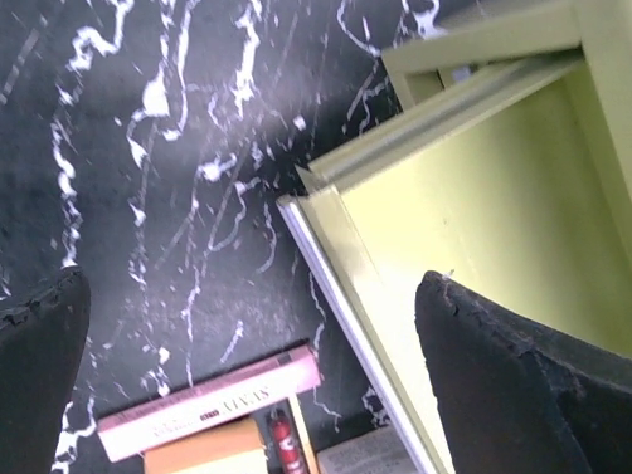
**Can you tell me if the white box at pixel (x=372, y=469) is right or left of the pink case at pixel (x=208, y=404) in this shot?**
right

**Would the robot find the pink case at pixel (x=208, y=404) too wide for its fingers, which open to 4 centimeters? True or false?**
false

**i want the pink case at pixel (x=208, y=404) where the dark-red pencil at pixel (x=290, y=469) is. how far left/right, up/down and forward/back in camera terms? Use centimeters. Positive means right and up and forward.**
[4.8, -4.8, 2.2]

